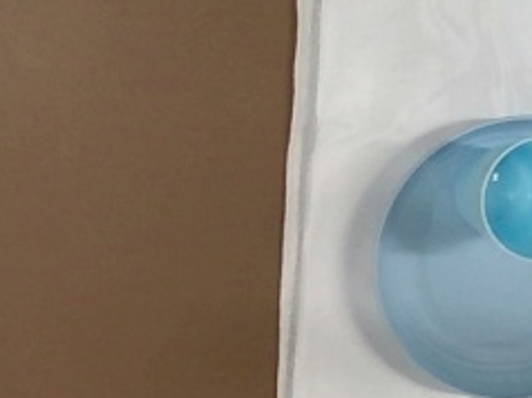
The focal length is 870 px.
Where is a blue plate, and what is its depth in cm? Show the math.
Position in the image: (504, 327)
Edges: (519, 119), (519, 396)
Span in the image = 396 - 119 = 277 px
Actual span ~ 19.8 cm
Depth = focal length * actual span / span in the image = 870 * 19.8 / 277 = 62.2 cm
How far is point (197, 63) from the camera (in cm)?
60.1
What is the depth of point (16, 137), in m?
0.61
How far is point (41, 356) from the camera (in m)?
0.64
